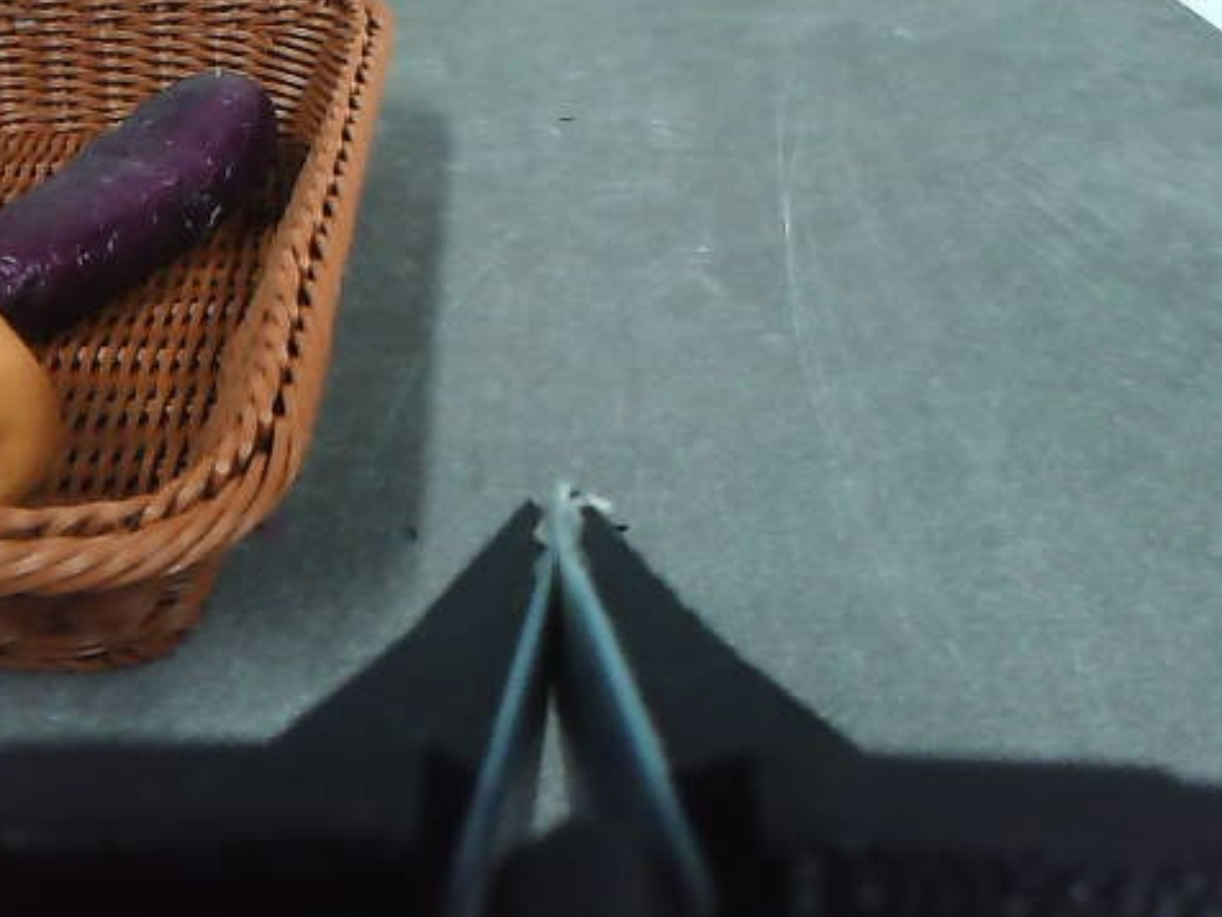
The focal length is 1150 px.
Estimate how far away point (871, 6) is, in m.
0.637
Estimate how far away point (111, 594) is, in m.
0.223
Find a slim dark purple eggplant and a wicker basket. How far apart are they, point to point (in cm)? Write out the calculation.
Slim dark purple eggplant: at (165, 175), depth ≈ 33.6 cm
Wicker basket: at (193, 384), depth ≈ 31.8 cm
Difference across the image ≈ 6.1 cm
Depth difference = 33.6 - 31.8 = 1.8 cm
Distance = √(difference across the image² + depth difference²) = √(6.1² + 1.8²) = 6.4 cm
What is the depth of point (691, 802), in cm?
6.9
